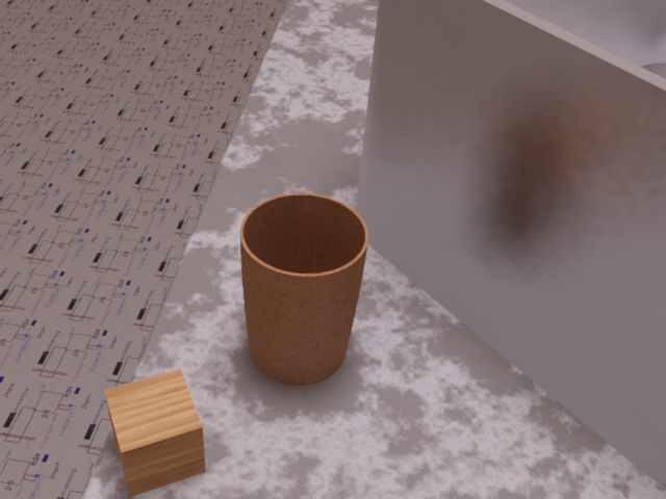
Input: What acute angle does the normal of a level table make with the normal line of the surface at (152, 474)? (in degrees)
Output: 90
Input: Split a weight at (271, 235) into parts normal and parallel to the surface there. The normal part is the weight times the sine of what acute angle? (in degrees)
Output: 2
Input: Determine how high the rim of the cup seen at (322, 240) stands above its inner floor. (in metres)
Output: 0.070
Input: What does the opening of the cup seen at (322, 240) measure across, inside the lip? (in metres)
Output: 0.052
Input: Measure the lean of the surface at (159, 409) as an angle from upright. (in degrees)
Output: 90
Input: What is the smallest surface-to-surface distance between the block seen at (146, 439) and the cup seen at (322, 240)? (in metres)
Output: 0.039
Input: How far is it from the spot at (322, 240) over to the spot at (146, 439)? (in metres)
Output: 0.123
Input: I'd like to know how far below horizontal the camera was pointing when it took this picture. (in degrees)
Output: 41
